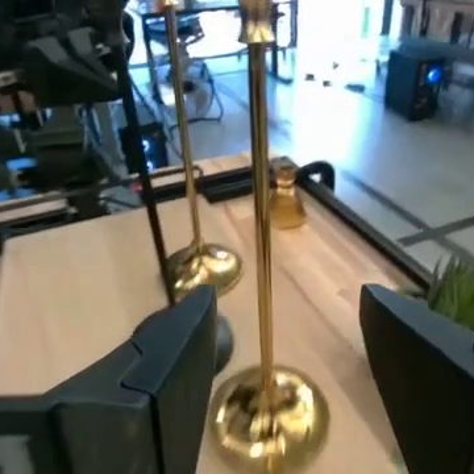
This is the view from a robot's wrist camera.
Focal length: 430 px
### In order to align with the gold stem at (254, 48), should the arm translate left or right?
left

